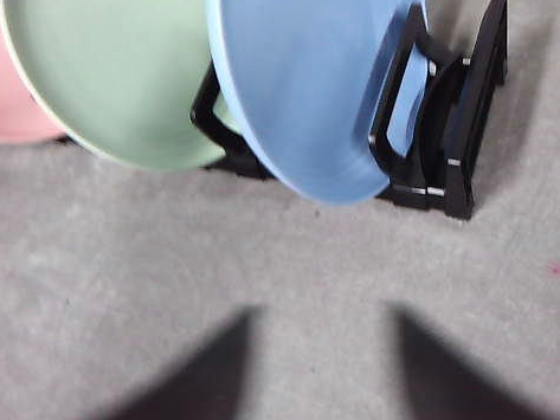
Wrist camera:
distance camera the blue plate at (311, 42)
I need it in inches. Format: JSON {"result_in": 12.3}
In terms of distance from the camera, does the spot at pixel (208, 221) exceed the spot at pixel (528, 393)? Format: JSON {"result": true}
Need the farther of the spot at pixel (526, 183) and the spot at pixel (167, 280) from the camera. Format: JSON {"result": "spot at pixel (167, 280)"}
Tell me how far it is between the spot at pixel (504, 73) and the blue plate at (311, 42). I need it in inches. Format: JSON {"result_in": 5.6}
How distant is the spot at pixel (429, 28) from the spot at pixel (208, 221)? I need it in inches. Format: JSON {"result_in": 8.9}
